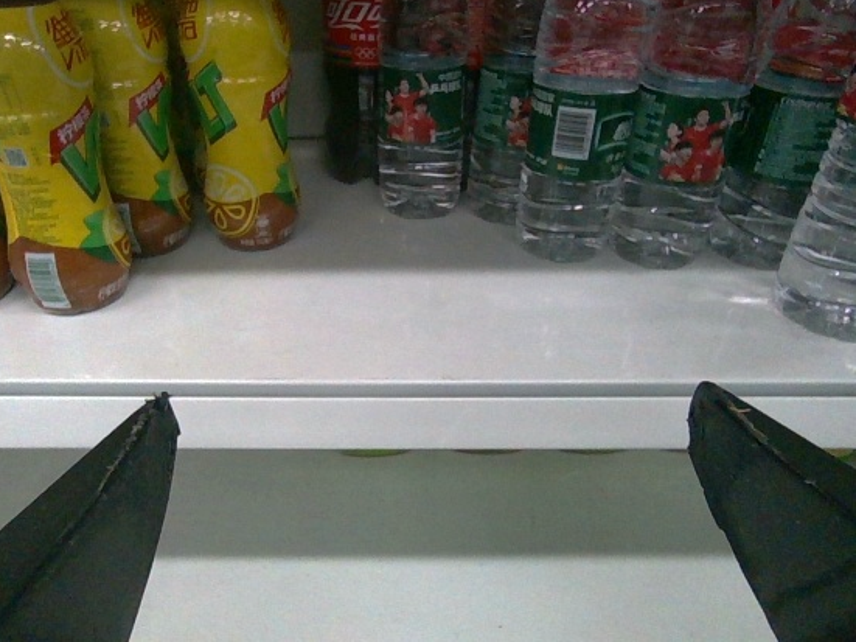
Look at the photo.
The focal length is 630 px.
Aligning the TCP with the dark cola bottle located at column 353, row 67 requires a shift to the left.
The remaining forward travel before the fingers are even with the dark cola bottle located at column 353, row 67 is 16.8 inches.
